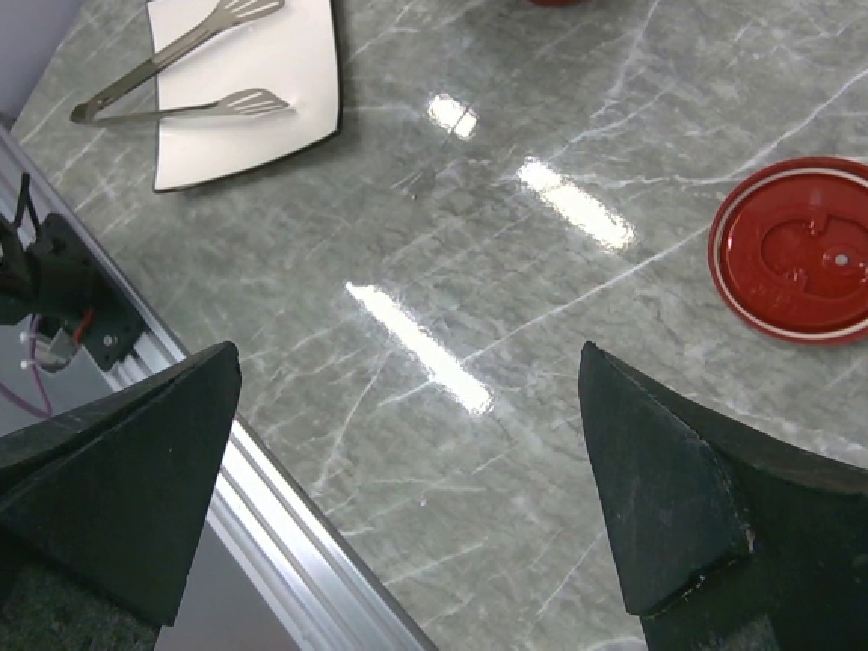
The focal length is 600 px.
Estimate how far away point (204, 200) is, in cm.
58.8
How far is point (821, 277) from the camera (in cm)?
36.9
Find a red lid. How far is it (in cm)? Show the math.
Position in the image: (805, 231)
Opposite edges: (803, 157), (803, 342)
Apparent size = 342 - 157 = 185 px
True size: about 11.7 cm
Depth = focal length * true size / apparent size = 600 * 11.7 / 185 = 37.9 cm
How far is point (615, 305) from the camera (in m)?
0.423
